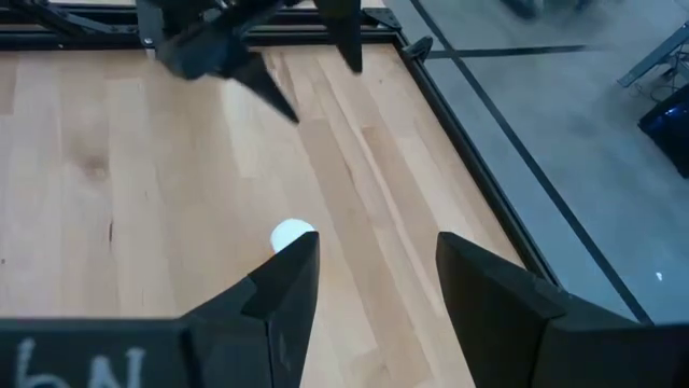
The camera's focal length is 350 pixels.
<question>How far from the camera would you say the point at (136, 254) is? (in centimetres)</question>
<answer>~36.4 centimeters</answer>
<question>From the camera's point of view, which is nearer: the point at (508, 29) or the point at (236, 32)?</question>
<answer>the point at (236, 32)</answer>
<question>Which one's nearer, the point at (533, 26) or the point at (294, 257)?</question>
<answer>the point at (294, 257)</answer>
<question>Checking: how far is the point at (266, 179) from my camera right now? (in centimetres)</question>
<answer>~44.9 centimeters</answer>
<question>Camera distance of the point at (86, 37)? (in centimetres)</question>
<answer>~47.3 centimeters</answer>
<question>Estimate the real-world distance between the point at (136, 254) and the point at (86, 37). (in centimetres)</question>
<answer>~32.6 centimeters</answer>
